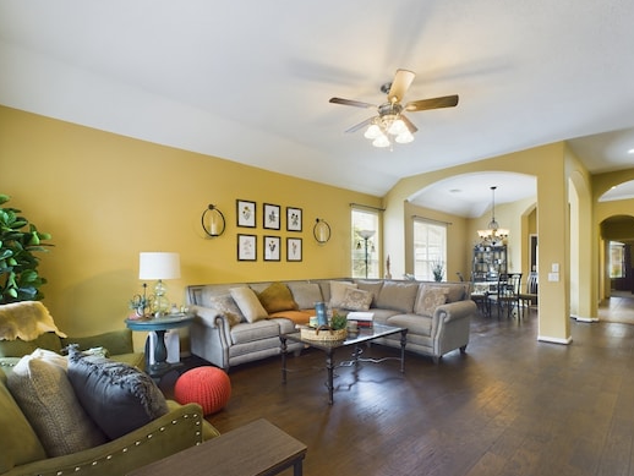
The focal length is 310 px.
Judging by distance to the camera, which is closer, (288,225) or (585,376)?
(585,376)

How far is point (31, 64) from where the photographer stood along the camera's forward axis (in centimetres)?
282

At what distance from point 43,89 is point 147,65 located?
1.06 metres

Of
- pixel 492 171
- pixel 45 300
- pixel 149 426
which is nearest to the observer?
pixel 149 426

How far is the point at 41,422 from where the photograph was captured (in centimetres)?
112

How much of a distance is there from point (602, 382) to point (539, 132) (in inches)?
124

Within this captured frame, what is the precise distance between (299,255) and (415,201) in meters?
3.89

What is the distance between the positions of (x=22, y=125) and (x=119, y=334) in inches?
89.0

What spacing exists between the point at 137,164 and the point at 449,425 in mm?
4126

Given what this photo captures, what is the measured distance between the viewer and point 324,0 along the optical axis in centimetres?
218

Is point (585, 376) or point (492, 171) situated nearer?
point (585, 376)

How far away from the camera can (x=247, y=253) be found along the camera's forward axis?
15.6ft

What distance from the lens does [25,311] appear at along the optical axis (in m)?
2.12

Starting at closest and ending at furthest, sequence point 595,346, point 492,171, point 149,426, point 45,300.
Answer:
point 149,426 < point 45,300 < point 595,346 < point 492,171

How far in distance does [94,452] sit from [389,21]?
295 centimetres

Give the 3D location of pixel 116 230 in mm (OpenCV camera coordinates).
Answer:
(-2262, -74, 3573)

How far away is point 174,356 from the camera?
3806mm

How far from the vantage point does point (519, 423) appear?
7.63ft

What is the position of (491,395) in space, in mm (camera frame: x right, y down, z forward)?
(1593, 1448, 2814)

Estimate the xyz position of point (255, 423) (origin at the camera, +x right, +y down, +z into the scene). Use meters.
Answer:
(-0.23, 0.68, 1.12)

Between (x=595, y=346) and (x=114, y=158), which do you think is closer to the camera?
(x=114, y=158)

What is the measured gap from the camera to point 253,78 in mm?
3108

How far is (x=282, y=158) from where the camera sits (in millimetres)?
4945
